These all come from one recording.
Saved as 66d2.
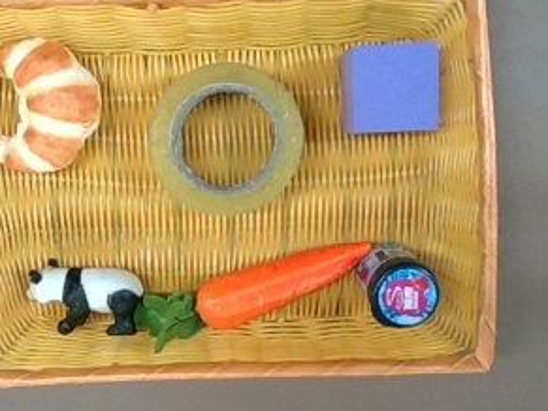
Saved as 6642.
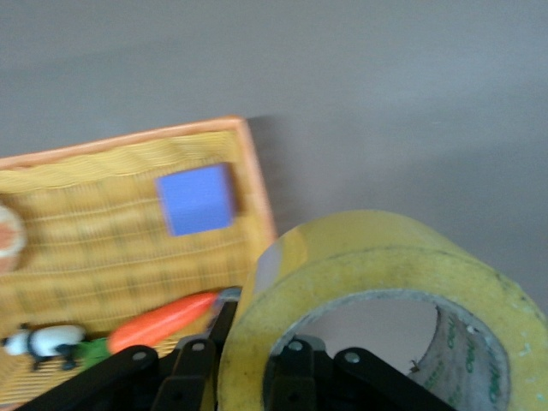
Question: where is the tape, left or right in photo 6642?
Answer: right

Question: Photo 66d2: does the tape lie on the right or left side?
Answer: left

